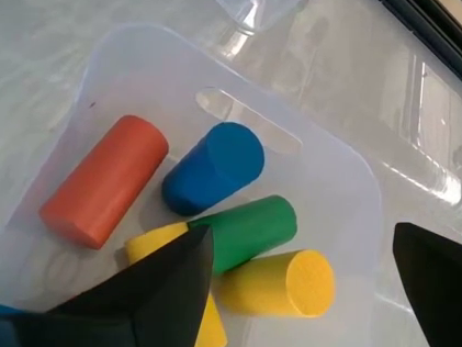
(1) After turning this image a quarter turn clockwise, is the yellow wooden cylinder near (277, 284) above or below the orange wooden cylinder near (104, 180)?
Solution: Below
(2) To push the blue wooden cylinder near (213, 168) toward the orange wooden cylinder near (104, 180), which side of the blue wooden cylinder near (213, 168) does my hand go on, left or right, from the camera's view?
Solution: Right
